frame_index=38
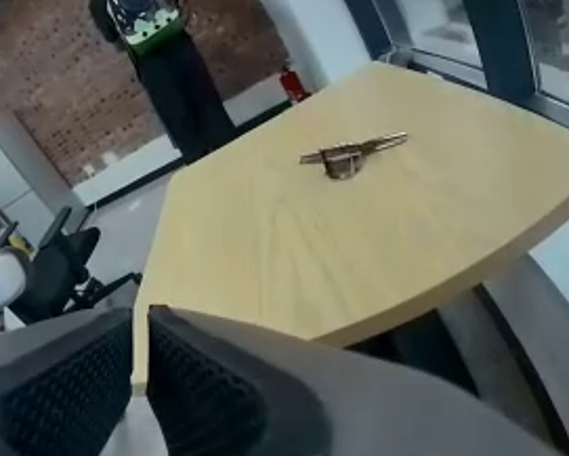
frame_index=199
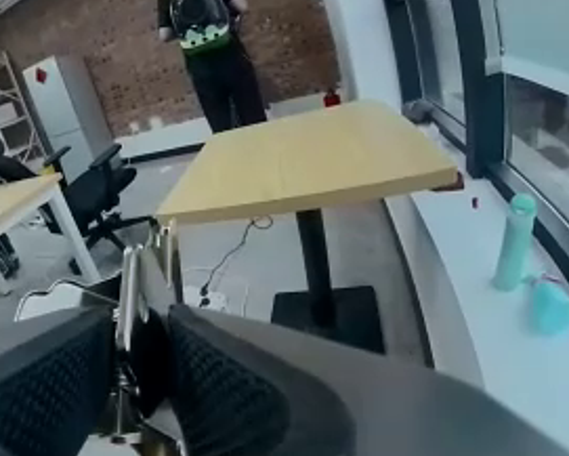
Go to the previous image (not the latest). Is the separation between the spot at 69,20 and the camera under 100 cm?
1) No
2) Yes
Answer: 1
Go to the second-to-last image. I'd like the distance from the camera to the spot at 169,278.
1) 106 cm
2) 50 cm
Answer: 2
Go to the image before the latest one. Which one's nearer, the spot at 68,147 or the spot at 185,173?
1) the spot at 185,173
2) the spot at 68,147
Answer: 1
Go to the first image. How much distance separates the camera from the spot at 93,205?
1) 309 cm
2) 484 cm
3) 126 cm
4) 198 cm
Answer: 1
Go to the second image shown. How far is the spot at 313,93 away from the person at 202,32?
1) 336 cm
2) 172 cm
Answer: 2
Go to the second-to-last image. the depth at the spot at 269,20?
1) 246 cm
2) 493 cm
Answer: 1
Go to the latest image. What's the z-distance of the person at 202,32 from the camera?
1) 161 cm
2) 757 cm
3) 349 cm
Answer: 1
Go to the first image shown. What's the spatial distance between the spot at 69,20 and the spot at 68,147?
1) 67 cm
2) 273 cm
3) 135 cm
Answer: 3
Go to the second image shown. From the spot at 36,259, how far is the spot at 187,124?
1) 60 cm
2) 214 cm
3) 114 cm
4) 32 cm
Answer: 2
